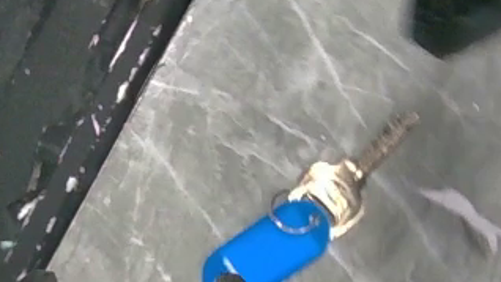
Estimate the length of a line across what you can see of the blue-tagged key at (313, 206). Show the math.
Real size: about 2.3 cm
Edge pixels: (296, 186), (339, 235)
Apparent size = sqrt((339 - 296)^2 + (235 - 186)^2) = 65 px
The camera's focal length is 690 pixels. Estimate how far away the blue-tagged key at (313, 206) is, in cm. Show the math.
Depth = focal length * real size / apparent size = 690 * 2.3 / 65 = 24.4 cm
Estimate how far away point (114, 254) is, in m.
0.245
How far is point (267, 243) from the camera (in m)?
0.235
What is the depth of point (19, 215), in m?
0.248
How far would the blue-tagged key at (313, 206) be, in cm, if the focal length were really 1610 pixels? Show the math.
Depth = focal length * real size / apparent size = 1610 * 2.3 / 65 = 57.0 cm
